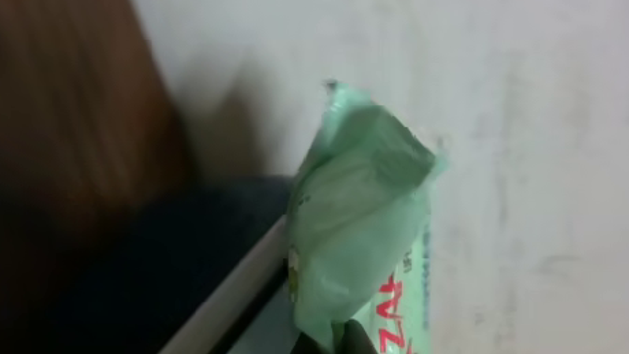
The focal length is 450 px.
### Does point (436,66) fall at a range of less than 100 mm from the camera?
no

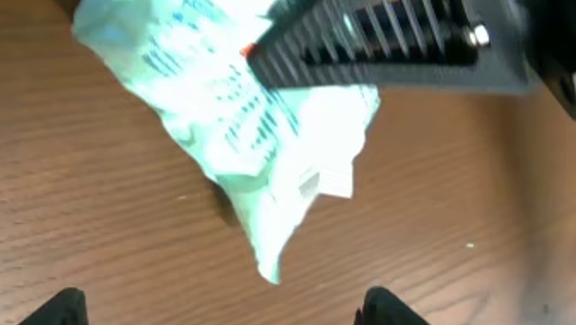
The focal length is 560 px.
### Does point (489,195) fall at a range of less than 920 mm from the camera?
yes

